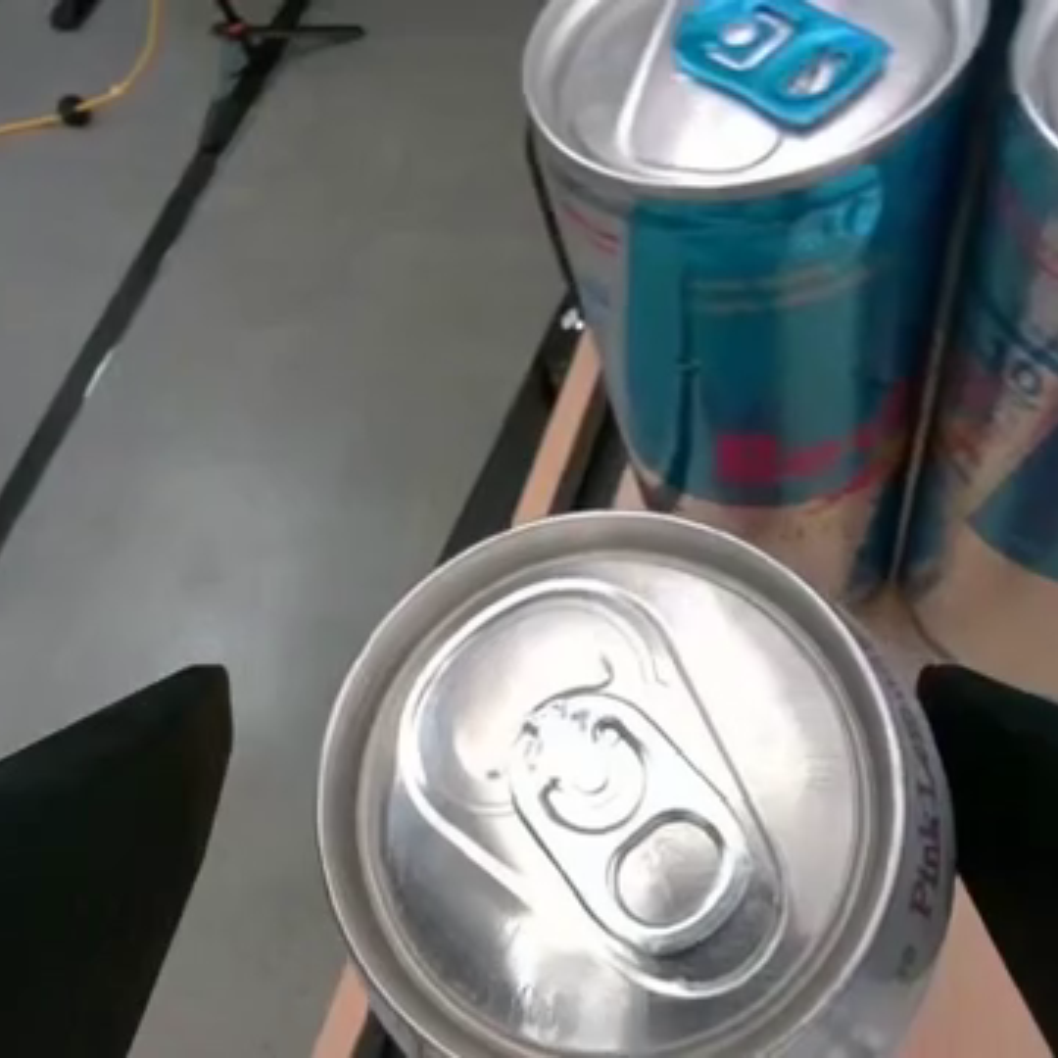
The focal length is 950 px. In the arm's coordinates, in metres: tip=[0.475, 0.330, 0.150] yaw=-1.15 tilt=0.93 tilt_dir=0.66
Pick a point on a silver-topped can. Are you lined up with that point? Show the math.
Silver-topped can: at (627, 780)
Going straight down, the gripper lands at: (561, 704)
Offset right in the image ≈ 0.010 m
Offset up in the image ≈ -0.015 m
Image right, in the arm's axes = (cos(yaw), sin(yaw)) = (cos(-1.15), sin(-1.15)) = (0.408, -0.913)
Image up, in the arm's axes = (-sin(yaw), cos(yaw)) = (0.913, 0.408)
Move = offset right × image right + offset up × image up = 0.010 × (0.408, -0.913) + (-0.015) × (0.913, 0.408) = (-0.010, -0.015) m
New position = tip + move = (0.475, 0.330) + (-0.010, -0.015) = (0.465, 0.315) m
Length of the move = √((-0.010)² + (-0.015)²) = 0.018 m
Lined up (within 0.02 m)? 0.018 < 0.02, so yes
